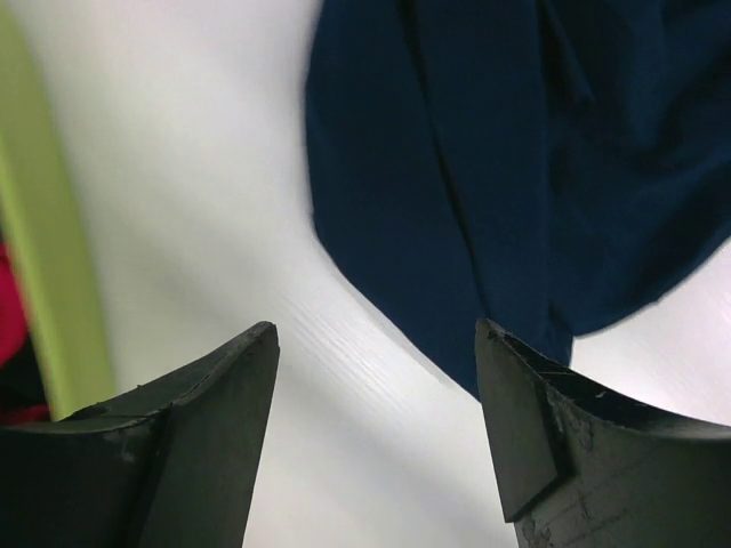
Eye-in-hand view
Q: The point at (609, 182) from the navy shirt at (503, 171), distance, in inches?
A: ~2.7in.
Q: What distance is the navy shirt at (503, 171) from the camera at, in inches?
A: ~10.3in.
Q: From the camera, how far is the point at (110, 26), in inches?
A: ~10.1in.
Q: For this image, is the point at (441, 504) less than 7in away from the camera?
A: No.
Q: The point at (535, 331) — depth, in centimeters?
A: ~28.6cm.
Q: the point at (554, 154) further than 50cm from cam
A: No.
